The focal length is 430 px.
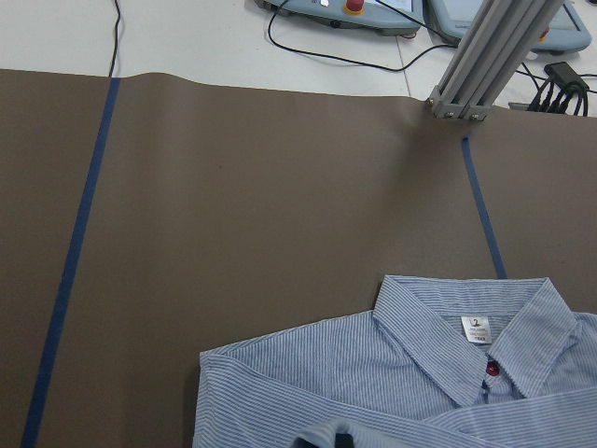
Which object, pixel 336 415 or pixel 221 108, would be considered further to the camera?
pixel 221 108

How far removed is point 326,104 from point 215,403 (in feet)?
1.142

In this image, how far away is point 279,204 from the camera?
1.408ft

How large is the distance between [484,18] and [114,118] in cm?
38.5

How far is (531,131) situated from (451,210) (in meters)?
0.182

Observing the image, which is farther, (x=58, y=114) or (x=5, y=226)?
(x=58, y=114)

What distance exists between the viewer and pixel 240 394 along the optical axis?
0.319 meters

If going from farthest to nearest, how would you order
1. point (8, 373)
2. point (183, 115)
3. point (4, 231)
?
point (183, 115) > point (4, 231) > point (8, 373)

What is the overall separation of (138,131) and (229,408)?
292 millimetres

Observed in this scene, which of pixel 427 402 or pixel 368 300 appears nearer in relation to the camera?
pixel 427 402

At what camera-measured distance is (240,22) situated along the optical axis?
725 mm

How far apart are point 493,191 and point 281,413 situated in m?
0.328

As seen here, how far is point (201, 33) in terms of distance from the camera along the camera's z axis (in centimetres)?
69.8

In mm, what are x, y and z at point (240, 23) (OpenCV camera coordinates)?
(-98, -338, 724)

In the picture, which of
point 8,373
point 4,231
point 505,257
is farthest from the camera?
point 505,257

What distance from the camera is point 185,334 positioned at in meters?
0.354

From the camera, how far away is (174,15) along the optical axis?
71.1 cm

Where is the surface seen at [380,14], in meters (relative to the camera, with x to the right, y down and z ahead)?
(0.138, -0.362, 0.740)

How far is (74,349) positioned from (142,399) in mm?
67

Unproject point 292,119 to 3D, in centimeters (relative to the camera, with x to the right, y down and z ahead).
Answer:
(-0.7, -12.0, 48.8)

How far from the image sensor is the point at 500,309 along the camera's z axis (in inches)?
15.82

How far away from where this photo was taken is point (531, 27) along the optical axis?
0.422 metres

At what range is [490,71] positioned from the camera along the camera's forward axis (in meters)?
0.463
